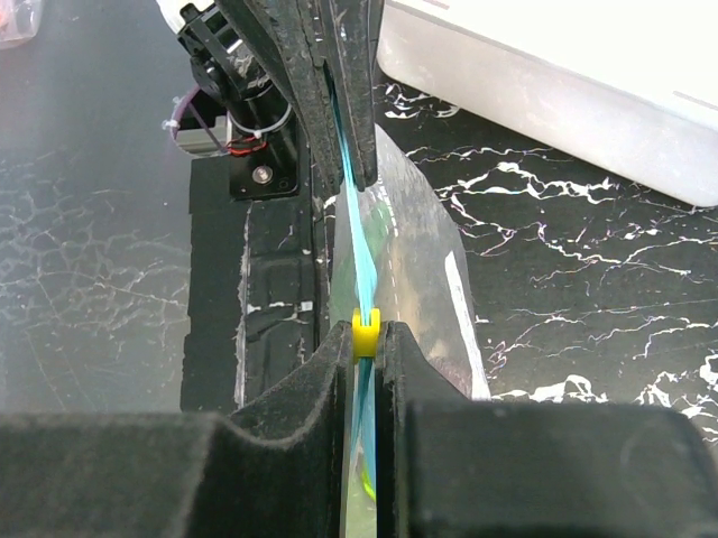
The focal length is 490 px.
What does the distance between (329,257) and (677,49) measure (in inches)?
16.68

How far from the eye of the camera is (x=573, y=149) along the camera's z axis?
1.451 feet

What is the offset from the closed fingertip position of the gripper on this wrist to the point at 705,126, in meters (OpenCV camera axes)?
(0.227, -0.114, 0.156)

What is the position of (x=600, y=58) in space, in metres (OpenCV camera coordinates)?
(0.170, -0.148, 0.328)

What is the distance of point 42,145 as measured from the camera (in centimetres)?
55.2

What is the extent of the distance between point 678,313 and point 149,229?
0.50 metres

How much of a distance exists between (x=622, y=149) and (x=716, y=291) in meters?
0.15

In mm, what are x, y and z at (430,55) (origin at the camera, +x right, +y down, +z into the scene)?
(64, -190, 429)

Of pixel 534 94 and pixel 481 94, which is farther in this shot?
pixel 481 94

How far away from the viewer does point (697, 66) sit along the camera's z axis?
1.556ft

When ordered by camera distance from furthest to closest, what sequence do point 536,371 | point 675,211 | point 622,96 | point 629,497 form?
point 675,211
point 536,371
point 622,96
point 629,497

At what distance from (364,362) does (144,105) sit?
52.4 centimetres

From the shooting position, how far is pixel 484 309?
42.2 centimetres

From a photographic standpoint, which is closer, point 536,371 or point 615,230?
point 536,371

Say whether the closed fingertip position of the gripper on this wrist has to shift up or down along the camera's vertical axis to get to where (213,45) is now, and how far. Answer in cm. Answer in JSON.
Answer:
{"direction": "up", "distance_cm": 19.1}

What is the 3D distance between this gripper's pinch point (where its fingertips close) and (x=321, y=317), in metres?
0.29

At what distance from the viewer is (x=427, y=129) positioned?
19.49 inches

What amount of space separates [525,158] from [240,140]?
288 mm

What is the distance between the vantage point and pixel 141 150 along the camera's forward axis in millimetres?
531

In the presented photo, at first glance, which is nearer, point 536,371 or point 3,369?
point 536,371

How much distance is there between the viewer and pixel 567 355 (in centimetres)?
39.8

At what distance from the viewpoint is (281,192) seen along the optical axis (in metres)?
0.48

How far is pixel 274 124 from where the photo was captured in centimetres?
49.2

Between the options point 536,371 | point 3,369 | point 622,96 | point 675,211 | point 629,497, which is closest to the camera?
point 629,497

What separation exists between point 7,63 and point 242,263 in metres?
0.41

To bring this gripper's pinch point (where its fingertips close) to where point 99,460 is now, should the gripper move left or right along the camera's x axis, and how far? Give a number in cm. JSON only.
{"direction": "left", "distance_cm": 2.0}

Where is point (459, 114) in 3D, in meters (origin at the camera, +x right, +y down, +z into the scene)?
(0.104, -0.159, 0.496)
